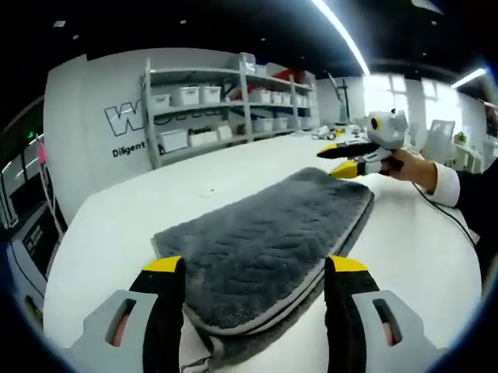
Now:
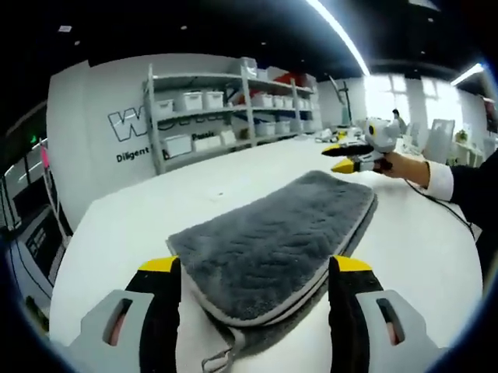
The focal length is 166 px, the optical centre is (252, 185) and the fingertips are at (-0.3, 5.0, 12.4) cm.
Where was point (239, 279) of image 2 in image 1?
[222, 283]
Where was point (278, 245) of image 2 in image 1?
[266, 246]
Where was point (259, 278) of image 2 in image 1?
[243, 283]
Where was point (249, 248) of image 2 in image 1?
[234, 249]
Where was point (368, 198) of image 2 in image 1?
[365, 197]
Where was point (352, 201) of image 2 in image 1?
[349, 200]
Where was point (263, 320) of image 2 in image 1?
[245, 329]
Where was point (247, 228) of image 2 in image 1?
[234, 227]
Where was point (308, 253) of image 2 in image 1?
[298, 257]
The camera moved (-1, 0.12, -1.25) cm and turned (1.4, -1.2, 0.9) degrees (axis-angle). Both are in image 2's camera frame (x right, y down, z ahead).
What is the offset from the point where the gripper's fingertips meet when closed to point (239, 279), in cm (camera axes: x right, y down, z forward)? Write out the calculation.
Match in image 1: (222, 283)
Lens distortion: too large to triangulate
Estimated depth ≈ 13.2 cm
Right of the camera ≈ -1.2 cm
Down from the camera ≈ 8.5 cm
From the fingertips = (right, down, depth) − fingertips = (-1.2, 8.5, 13.2) − (-0.3, 5.0, 12.4) = (-0.9, 3.5, 0.8) cm
Between the fingers? no
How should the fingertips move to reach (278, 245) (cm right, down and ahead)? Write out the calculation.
Match in image 1: (266, 246)
Lens distortion: small
Corrected for the turn = (266, 246) rotated by (-1.4, 1.2, -0.9) degrees = (271, 251)
Shift in x = 271 − 278 = -7 px, too small to triangulate
Estimated depth ≈ 17.0 cm
Right of the camera ≈ 2.9 cm
Down from the camera ≈ 6.5 cm
From the fingertips = (right, down, depth) − fingertips = (2.9, 6.5, 17.0) − (-0.3, 5.0, 12.4) = (3.2, 1.5, 4.6) cm
Between the fingers? no
